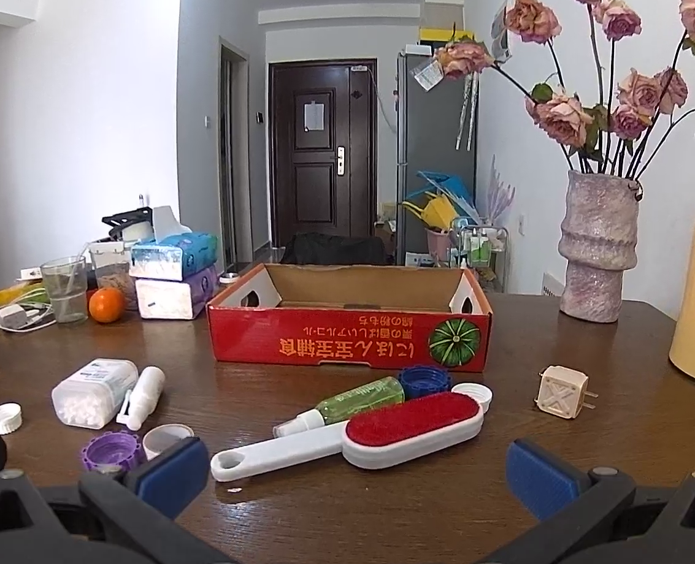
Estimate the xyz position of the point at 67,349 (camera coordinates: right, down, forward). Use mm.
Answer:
(-413, 87, 575)

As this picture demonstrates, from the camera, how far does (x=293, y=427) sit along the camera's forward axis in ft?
1.179

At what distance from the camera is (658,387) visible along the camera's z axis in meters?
0.442

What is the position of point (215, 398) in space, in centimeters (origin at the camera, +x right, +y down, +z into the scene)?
(-13.7, 11.8, 44.7)

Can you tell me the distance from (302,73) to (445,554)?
5.016 meters

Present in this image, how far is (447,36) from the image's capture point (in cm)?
299.4

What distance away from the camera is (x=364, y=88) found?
180.71 inches

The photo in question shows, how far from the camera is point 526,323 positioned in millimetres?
653

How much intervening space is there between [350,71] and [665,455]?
4880 mm

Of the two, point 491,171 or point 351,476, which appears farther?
point 491,171

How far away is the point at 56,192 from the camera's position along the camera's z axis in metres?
2.863

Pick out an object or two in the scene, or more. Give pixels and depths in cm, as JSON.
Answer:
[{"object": "lint brush", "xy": [357, 440], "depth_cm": 33.2}, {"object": "flower vase", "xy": [597, 247], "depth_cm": 62.6}]

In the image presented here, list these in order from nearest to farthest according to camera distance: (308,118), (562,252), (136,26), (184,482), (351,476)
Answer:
1. (184,482)
2. (351,476)
3. (562,252)
4. (136,26)
5. (308,118)

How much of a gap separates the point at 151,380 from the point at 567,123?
1.842 feet

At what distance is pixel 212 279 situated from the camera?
777 mm

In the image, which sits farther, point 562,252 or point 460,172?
point 460,172

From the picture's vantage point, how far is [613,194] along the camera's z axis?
1.958 feet

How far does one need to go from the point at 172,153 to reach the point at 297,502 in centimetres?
288.4
